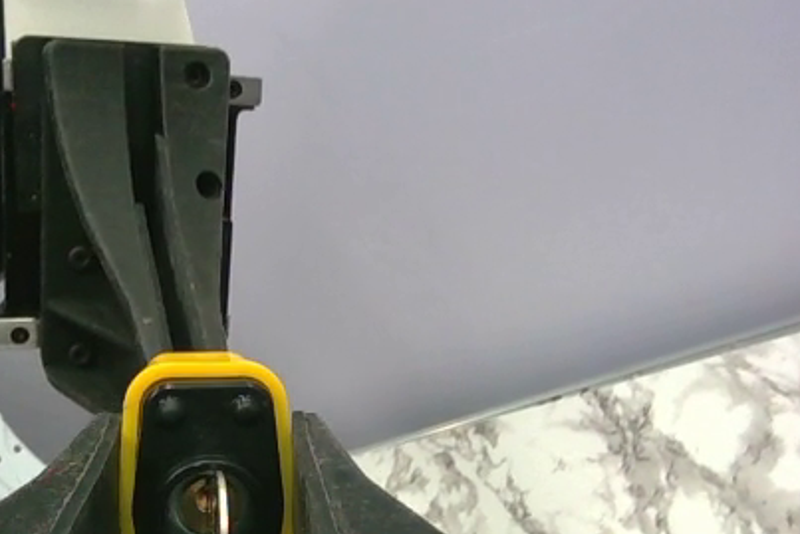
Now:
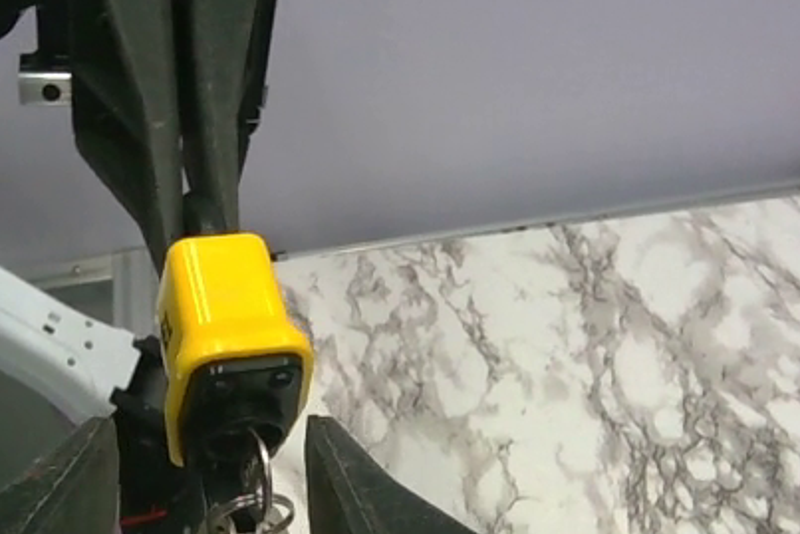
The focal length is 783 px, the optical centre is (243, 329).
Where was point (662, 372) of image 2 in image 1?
[721, 526]
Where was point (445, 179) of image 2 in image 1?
[467, 364]
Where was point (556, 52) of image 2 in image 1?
[539, 232]
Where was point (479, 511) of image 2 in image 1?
out of view
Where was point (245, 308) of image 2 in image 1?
moved
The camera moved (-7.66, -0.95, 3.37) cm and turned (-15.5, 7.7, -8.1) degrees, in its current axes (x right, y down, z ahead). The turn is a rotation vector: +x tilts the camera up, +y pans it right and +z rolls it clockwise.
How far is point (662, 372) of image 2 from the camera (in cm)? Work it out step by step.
Match in image 1: (721, 526)
Lens distortion: small
With the camera's turn undone = (721, 526) rotated by (15.5, -7.7, 8.1) degrees = (558, 356)
Shift in x = 558 - 662 = -104 px
Pixels from centre = 558 - 243 = 315 px
Depth = (focal length · move right - pixels from centre · move ahead) / shift = (783 · (-7.66) - 315 · 3.37) / (-104) = (-5997.78 - 1061.55) / (-104) = -7059.33 / (-104) = 67.9 cm
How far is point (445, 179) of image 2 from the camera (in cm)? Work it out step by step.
Match in image 1: (467, 364)
Lens distortion: small
With the camera's turn undone = (467, 364) rotated by (15.5, -7.7, 8.1) degrees = (368, 176)
Shift in x = 368 - 445 = -77 px
Pixels from centre = 368 - 243 = 125 px
Depth = (focal length · move right - pixels from centre · move ahead) / shift = (783 · (-7.66) - 125 · 3.37) / (-77) = (-5997.78 - 421.25) / (-77) = -6419.03 / (-77) = 83.4 cm
